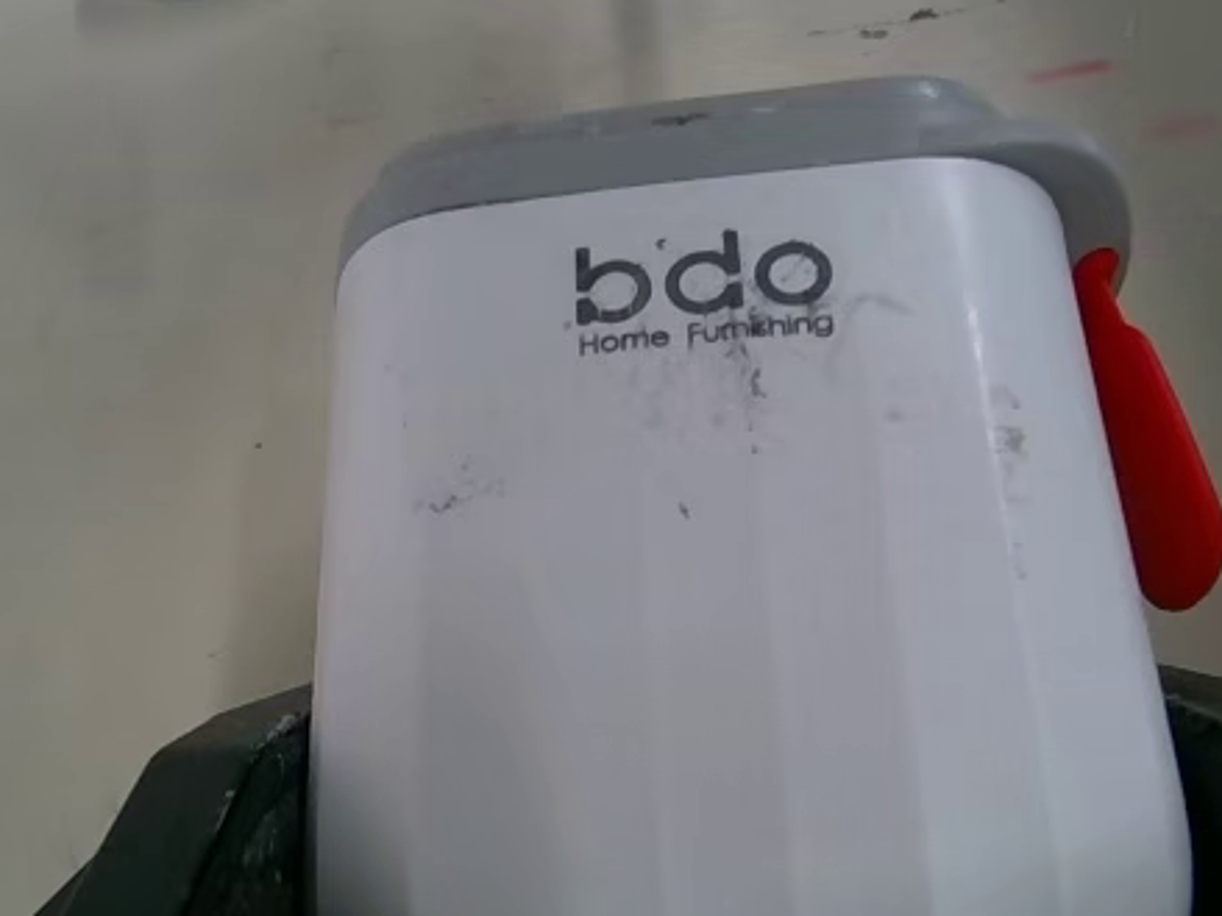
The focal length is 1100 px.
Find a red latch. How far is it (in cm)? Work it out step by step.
Pixel: (1159, 469)
Opposite edges: (1115, 253), (1193, 603)
Size in pixels = √((1193 − 1115)² + (603 − 253)²) = 359 px
Real size ≈ 3.2 cm
Distance = focal length × real size / size in pixels = 1100 × 3.2 / 359 = 9.8 cm
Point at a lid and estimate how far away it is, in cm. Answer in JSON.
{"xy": [881, 115], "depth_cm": 8.8}
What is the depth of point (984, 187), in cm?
8.6
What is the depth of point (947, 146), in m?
0.087
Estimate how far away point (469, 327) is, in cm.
8.7
